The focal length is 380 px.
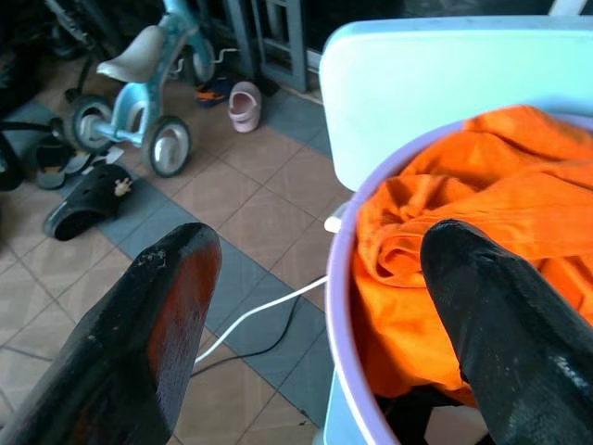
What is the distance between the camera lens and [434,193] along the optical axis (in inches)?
10.26

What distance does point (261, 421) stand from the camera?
74.1 centimetres

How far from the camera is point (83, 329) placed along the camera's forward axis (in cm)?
6.1

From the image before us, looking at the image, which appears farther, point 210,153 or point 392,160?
point 210,153

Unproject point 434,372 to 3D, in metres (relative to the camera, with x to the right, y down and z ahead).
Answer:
(0.077, 0.086, 0.217)

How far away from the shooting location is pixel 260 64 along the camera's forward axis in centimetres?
116.0

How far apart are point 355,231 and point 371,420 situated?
116 mm

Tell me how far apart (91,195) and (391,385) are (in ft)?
3.08

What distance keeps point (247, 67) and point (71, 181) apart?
620mm

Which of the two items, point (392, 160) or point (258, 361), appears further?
point (258, 361)

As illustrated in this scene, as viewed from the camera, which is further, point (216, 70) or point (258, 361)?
point (216, 70)

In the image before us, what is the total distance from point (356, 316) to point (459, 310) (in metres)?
0.16

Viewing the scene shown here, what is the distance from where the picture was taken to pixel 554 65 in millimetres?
286

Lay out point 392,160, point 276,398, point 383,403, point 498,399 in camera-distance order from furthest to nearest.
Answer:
point 276,398
point 392,160
point 383,403
point 498,399

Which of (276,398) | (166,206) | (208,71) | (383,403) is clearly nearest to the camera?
(383,403)

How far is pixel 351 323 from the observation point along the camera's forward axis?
232 millimetres

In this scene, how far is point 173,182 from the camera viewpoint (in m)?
1.04

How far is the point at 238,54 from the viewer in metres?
1.16

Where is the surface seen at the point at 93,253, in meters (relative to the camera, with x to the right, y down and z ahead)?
(-0.532, 0.077, 0.953)

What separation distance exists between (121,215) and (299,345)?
589 mm

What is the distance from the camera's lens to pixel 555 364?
5.5 cm

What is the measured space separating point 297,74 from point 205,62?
291 mm

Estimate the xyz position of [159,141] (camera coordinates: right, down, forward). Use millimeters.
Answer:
(-364, -211, 963)
